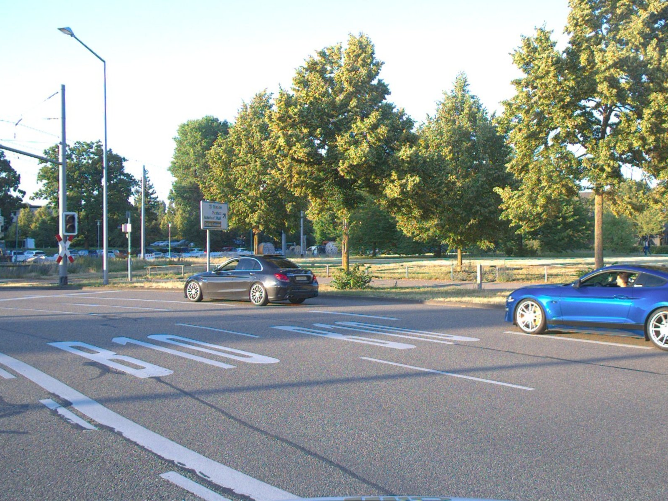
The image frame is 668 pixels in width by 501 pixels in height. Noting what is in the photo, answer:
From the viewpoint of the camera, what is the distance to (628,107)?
19.4 meters

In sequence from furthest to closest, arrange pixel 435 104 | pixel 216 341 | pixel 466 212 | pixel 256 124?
pixel 256 124, pixel 435 104, pixel 466 212, pixel 216 341

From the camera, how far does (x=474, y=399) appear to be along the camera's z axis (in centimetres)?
698

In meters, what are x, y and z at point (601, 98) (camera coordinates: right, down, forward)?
(6.86, -3.72, 16.99)

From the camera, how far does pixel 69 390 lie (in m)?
7.33

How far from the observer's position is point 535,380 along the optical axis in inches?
313

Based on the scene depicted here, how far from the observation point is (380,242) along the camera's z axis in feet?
235

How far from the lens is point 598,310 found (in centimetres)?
1184

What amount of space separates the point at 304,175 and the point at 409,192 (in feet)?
13.8

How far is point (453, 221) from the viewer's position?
30.5 metres

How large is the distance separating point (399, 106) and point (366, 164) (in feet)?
10.4

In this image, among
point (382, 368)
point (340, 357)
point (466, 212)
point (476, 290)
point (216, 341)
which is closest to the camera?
point (382, 368)

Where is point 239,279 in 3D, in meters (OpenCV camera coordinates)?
(-2.79, 0.83, 20.19)

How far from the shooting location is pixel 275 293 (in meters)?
19.2

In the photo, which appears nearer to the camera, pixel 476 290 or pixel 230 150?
pixel 476 290

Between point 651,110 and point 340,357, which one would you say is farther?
point 651,110

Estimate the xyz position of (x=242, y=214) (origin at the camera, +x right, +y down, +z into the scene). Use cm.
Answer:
(-515, -192, 3838)

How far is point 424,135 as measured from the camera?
103 feet

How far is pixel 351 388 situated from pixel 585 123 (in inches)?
518

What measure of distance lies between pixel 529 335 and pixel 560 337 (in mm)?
614

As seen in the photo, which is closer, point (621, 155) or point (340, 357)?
point (340, 357)

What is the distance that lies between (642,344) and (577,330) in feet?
4.41

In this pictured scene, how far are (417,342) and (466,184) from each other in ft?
62.8
